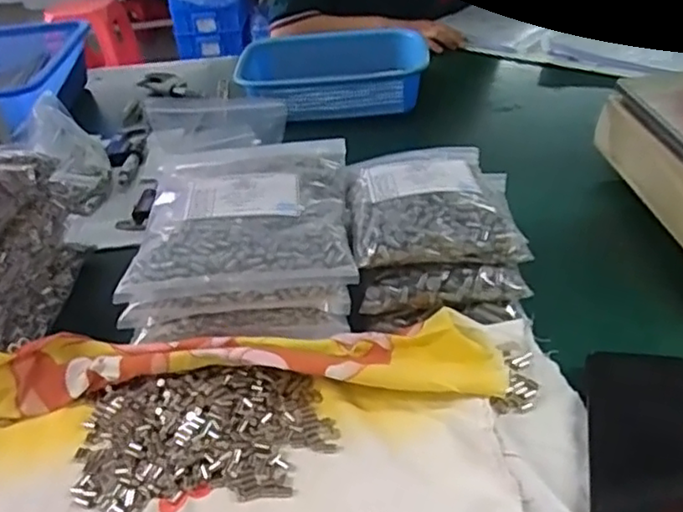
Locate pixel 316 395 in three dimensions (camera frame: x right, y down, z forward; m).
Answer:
(-0.020, 0.112, 0.528)

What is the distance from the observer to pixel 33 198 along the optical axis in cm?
61.9

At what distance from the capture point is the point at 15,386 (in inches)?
21.08

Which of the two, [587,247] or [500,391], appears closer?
[500,391]

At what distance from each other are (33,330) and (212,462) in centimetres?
22.4

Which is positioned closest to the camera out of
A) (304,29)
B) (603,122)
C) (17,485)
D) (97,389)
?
(17,485)

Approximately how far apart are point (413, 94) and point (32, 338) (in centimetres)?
62.0

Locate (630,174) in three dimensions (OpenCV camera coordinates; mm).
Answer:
(312, -88, 707)

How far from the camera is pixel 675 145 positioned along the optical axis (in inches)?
24.18

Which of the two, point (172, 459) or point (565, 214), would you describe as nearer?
point (172, 459)

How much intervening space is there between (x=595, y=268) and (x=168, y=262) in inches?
17.75

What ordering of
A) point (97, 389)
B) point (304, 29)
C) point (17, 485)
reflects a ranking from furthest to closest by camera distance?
point (304, 29) → point (97, 389) → point (17, 485)

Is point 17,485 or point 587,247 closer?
point 17,485

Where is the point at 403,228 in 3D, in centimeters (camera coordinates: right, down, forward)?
(5.0, -2.2, 53.7)

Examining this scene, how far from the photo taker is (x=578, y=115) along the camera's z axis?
2.924 ft

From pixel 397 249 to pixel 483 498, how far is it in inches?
7.85

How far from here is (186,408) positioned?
1.682ft

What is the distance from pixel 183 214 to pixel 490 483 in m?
0.323

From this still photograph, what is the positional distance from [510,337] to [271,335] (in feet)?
0.659

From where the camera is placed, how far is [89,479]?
18.75 inches

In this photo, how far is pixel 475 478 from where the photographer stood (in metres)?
0.447

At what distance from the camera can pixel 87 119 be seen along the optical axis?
120.8 cm

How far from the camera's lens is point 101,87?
4.019ft
